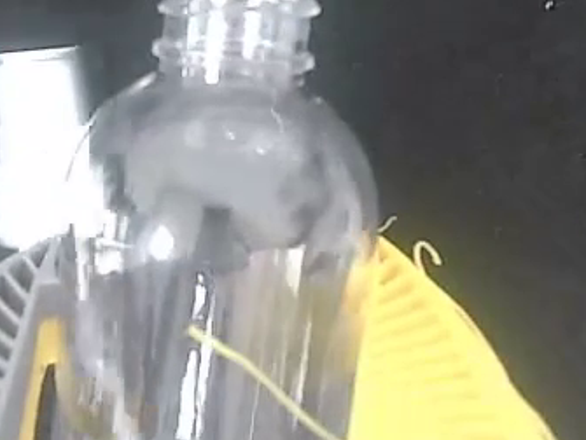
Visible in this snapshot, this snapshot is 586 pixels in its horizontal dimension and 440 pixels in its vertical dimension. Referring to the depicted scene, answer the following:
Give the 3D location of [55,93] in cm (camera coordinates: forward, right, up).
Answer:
(18.2, -5.6, 3.0)

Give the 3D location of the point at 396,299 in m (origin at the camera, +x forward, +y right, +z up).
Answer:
(0.118, 0.014, -0.011)

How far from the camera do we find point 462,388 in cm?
10.2

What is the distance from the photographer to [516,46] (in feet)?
0.630

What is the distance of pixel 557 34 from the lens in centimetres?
19.2

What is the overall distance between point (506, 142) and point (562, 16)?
31mm

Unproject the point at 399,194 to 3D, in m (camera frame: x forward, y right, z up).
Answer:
(0.197, 0.025, 0.006)

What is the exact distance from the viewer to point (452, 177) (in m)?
0.198

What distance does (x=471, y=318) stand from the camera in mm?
206

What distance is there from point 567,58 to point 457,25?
2.6cm

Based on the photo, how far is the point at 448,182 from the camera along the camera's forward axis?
0.650ft

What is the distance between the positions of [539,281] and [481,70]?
0.053 meters

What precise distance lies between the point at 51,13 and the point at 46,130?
2.8 centimetres

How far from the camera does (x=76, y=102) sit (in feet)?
0.599

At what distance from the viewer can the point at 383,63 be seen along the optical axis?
189 mm

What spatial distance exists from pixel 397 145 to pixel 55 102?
0.269 feet

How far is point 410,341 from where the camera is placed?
4.36 inches
